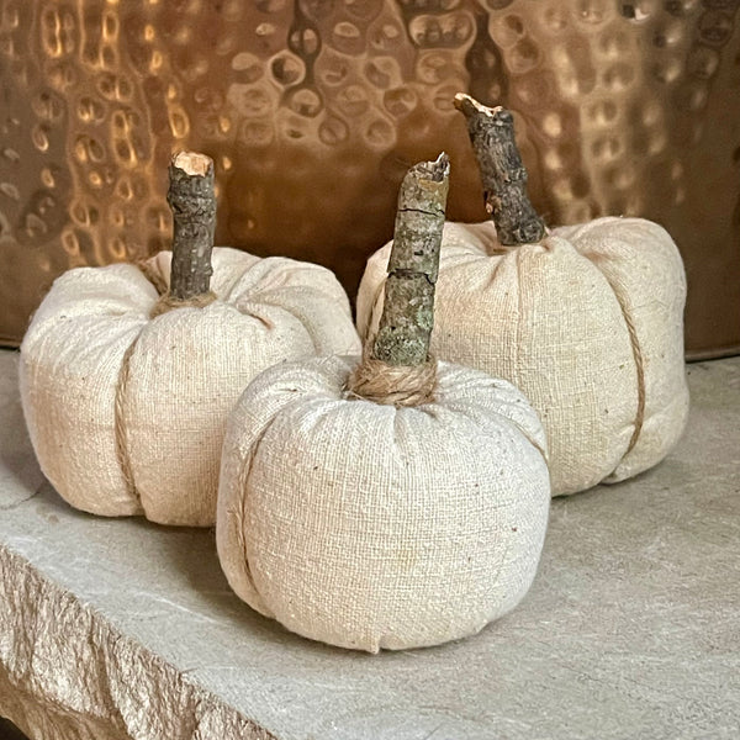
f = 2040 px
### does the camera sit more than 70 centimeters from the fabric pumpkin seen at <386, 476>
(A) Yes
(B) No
(B)

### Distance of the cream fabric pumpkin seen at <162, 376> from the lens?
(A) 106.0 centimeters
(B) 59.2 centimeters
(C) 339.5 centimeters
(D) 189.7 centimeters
(B)

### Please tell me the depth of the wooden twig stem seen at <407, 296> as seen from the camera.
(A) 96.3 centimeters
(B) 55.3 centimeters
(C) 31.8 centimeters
(B)

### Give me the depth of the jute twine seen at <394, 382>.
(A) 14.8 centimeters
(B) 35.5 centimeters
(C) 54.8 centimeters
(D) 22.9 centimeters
(C)

